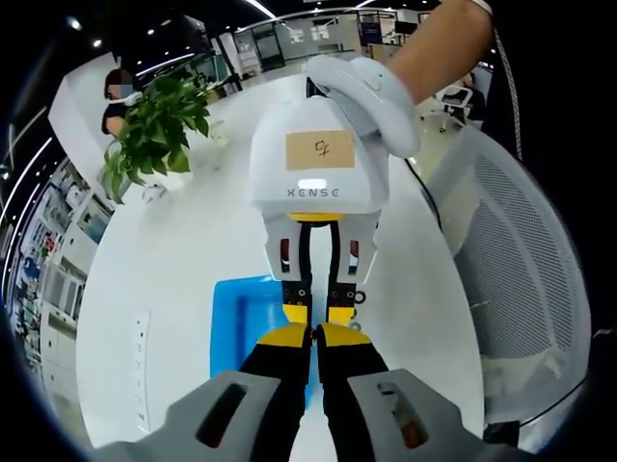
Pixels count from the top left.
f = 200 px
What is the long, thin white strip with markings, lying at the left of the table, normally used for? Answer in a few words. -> Plugging in electrical devices or measuring
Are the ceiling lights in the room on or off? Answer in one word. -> On
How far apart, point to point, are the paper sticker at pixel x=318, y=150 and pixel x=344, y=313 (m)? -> 0.130 m.
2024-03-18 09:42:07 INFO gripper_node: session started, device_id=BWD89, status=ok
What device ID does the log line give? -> The device ID is BWD89.
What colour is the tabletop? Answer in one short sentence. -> The tabletop is white.
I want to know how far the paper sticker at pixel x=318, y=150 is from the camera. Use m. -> 0.070 m.
